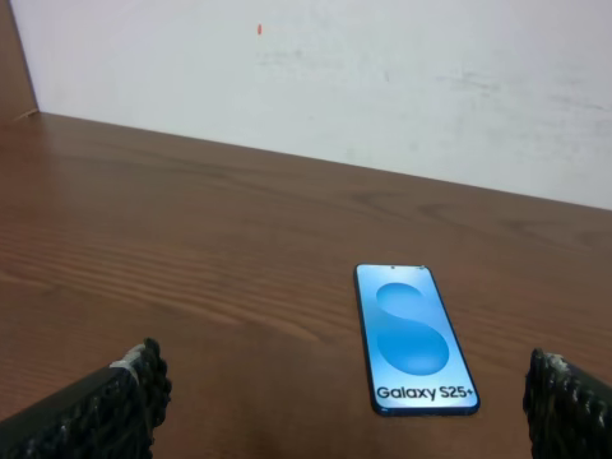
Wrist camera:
Is the gap between the camera and the surface at (477, 180) smaller than 100 centimetres? (Y/N) Answer: Y
What depth does the camera see the surface at (170, 307) at? Answer: 34.4 centimetres
Check whether the distance from the camera to the surface at (66, 70) exceeds 160 centimetres. (Y/N) Answer: N
Is the surface at (415, 249) or is the surface at (137, 161) the farther one from the camera? Answer: The surface at (137, 161)
How far off is the surface at (276, 26) from whoever took this picture? Answer: 54.7 centimetres
Straight-line distance, the surface at (5, 211) to the surface at (415, 249)? Answer: 41.8 centimetres
Taking 100 centimetres as the threshold, is the surface at (5, 211) beyond it from the camera? (Y/N) Answer: N
How much is the distance from the surface at (477, 180) to the surface at (137, 161)? Answer: 47.2 centimetres
